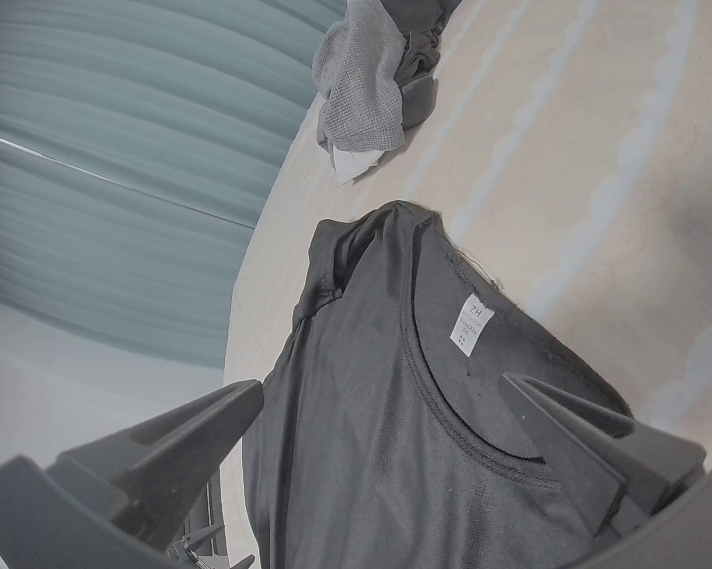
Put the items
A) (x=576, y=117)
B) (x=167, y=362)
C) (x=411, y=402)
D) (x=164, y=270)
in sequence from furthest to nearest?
1. (x=167, y=362)
2. (x=164, y=270)
3. (x=411, y=402)
4. (x=576, y=117)

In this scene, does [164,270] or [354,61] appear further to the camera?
[164,270]

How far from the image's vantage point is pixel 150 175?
1.188m

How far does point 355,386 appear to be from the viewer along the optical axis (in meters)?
0.220

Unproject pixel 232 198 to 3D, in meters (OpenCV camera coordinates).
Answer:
(-0.750, -0.496, 1.430)

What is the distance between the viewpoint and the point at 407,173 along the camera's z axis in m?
0.226

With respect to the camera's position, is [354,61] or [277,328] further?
[277,328]

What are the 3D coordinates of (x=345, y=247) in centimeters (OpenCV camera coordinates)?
(-1.0, -3.3, 23.7)

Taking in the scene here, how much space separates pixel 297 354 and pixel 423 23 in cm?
44.3

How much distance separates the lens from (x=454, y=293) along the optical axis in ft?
0.516

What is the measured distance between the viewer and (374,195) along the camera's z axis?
0.270m

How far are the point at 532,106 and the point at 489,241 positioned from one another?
0.321 ft

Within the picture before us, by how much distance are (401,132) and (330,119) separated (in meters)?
0.073

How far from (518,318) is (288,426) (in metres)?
0.310

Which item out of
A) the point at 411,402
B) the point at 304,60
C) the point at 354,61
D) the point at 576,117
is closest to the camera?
the point at 576,117

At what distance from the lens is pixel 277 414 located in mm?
362

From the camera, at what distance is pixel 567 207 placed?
10.2 cm

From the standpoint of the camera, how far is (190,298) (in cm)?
180.0

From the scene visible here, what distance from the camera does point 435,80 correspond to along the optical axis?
220 millimetres

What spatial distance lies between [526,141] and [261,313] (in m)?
0.612

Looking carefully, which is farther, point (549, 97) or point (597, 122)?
point (549, 97)

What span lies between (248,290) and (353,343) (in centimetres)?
79.3

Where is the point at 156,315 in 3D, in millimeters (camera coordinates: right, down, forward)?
(-1599, 282, 1815)
